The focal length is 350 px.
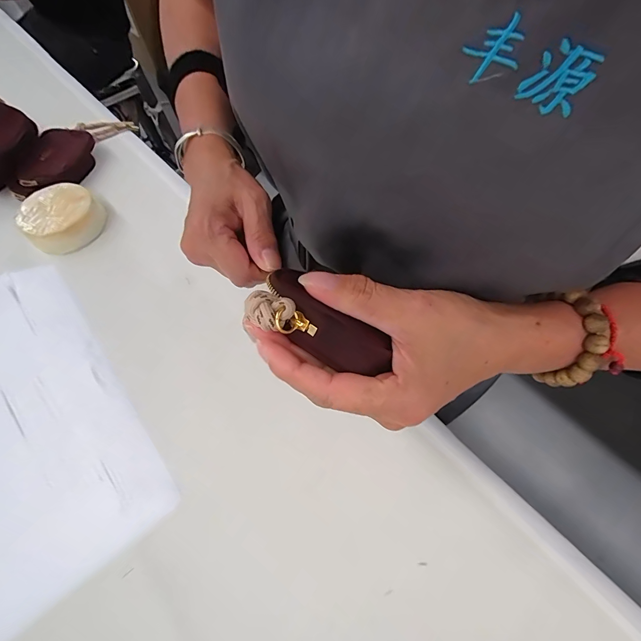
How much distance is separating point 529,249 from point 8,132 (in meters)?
0.68

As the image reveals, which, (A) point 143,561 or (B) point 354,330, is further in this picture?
(A) point 143,561

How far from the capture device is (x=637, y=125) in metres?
0.10

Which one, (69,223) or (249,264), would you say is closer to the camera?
(249,264)

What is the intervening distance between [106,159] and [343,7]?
1.852 ft

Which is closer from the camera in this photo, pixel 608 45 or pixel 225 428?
pixel 608 45

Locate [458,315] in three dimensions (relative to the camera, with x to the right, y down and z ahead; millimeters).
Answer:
(67, -2, 170)

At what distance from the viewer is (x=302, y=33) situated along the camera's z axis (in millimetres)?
148

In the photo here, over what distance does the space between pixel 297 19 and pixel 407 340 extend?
14.5cm

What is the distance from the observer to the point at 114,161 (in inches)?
21.88

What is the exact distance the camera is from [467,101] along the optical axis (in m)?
0.12

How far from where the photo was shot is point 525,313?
0.591 ft

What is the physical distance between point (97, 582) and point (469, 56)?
1.291 ft

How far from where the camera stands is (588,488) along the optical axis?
114.3 centimetres

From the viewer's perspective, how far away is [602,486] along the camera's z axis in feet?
3.72

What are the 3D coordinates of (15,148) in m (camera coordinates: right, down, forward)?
(-0.437, -0.244, 0.495)

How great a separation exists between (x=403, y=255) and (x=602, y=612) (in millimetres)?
324

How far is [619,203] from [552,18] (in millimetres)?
59

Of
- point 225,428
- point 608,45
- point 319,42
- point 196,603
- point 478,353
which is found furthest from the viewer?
point 225,428

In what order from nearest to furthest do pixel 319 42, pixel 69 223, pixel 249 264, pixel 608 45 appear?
pixel 608 45 → pixel 319 42 → pixel 249 264 → pixel 69 223

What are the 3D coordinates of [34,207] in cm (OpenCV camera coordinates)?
(-36.9, -14.4, 44.3)

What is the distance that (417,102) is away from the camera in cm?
12.8

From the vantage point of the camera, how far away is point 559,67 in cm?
10.5
